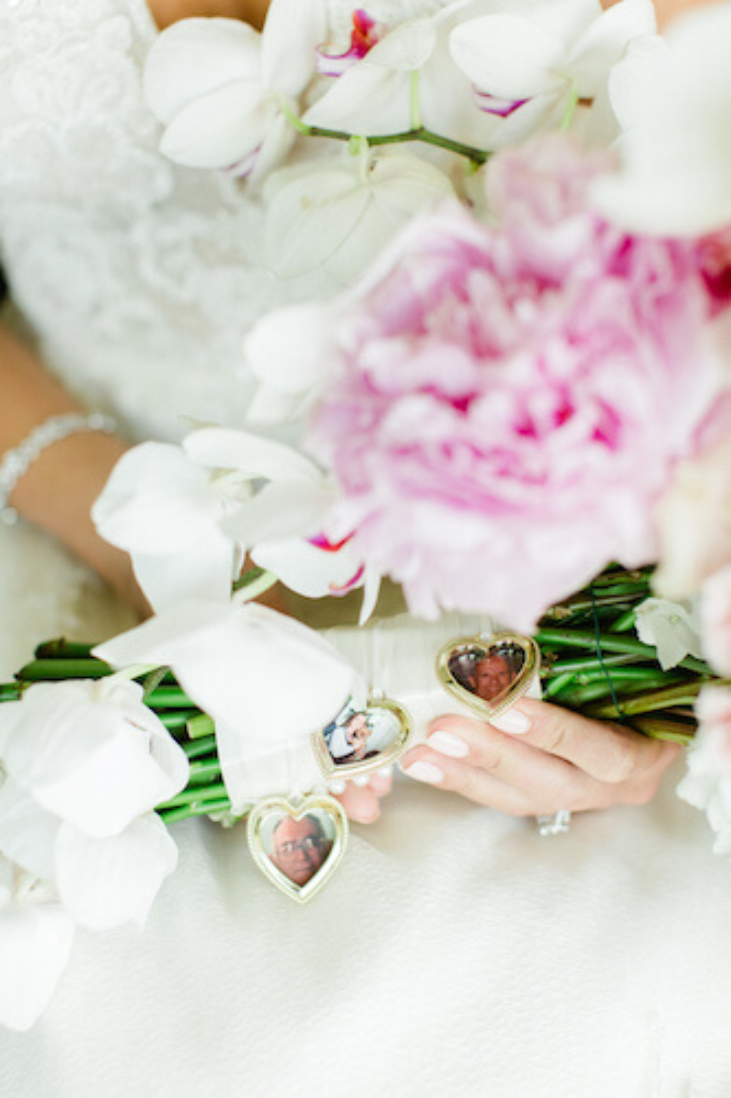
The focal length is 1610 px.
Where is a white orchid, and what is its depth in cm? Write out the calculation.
Position in the image: (244, 677)
Edges: (135, 629), (332, 716)
Span in pixels = sqrt((332 - 135)**2 + (716 - 629)**2) = 215 px
True span ~ 5.8 cm
Distance = focal length * true span / span in pixels = 1610 * 5.8 / 215 = 43.4 cm
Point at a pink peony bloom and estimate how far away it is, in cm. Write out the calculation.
Position in the image: (512, 394)
Edges: (424, 613), (604, 157)
Span in pixels = sqrt((604 - 424)**2 + (613 - 157)**2) = 490 px
True span ~ 10.9 cm
Distance = focal length * true span / span in pixels = 1610 * 10.9 / 490 = 35.8 cm
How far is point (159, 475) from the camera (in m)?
0.449
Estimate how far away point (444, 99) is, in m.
0.513
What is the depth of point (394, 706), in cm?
56.2
